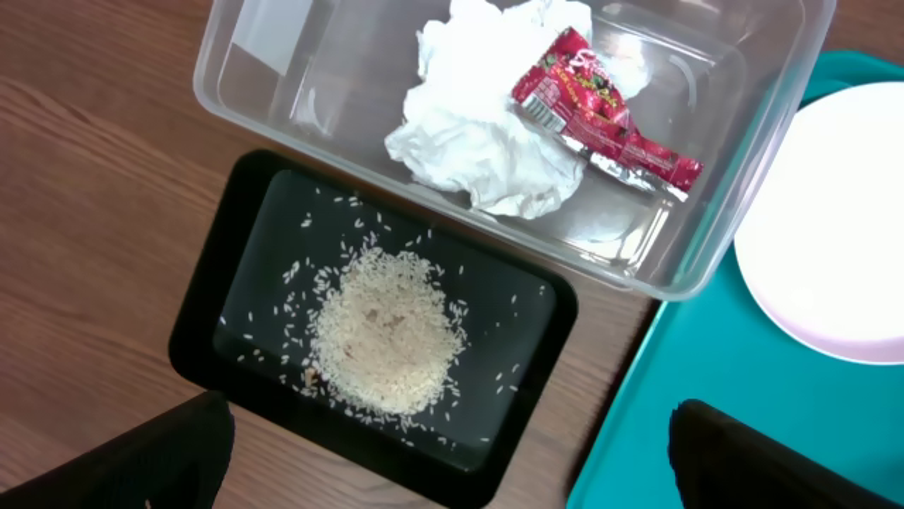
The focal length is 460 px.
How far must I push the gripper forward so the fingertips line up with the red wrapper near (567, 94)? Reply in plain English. Around 26.0 centimetres forward.
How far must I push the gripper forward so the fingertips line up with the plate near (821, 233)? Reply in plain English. Around 22.8 centimetres forward.
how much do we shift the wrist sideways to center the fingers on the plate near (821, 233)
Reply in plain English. My estimate is 26.2 centimetres right.
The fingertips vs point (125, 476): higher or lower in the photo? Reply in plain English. In the photo, the fingertips appear higher than point (125, 476).
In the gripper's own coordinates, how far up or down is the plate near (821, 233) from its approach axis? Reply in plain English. Shift 5.6 centimetres down.
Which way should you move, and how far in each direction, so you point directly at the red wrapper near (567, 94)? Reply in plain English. That's 7.7 centimetres right and 3.4 centimetres up.
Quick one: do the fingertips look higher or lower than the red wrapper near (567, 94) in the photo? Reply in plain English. The fingertips are lower in the photo.
